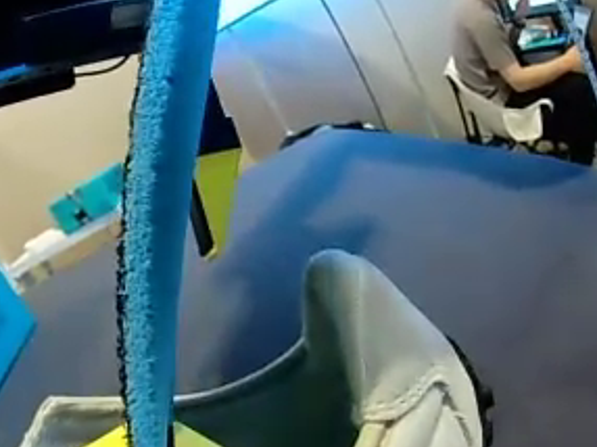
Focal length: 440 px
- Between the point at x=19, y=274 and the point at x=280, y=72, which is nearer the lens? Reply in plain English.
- Should be the point at x=19, y=274.
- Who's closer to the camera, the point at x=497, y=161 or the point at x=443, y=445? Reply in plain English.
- Looks like the point at x=443, y=445.
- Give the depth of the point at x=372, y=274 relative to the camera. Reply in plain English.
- The depth is 0.117 metres.
